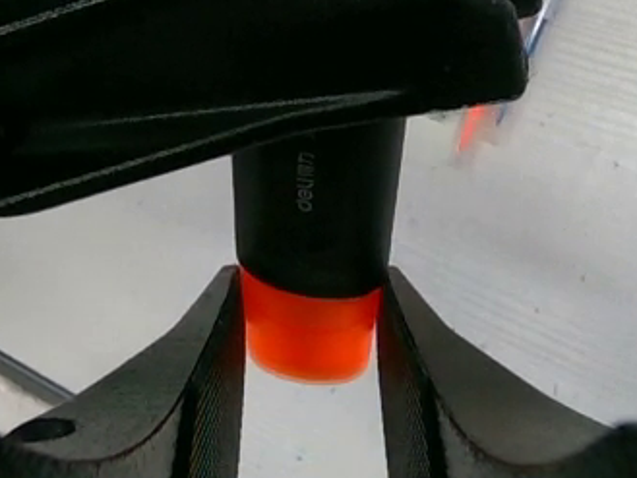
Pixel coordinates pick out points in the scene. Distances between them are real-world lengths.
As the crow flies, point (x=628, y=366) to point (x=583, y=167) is eight centimetres.
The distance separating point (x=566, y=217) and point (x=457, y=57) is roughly twenty-three centimetres.
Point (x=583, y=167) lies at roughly thirty centimetres from the camera.
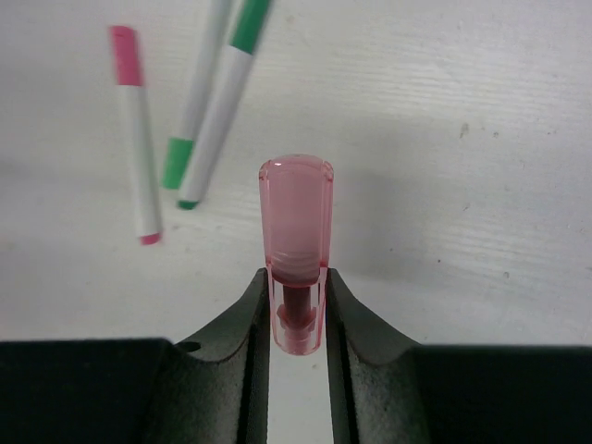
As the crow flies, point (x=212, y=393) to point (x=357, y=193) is sixteen centimetres.
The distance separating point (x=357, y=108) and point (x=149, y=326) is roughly twenty centimetres.
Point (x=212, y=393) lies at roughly five centimetres from the camera.
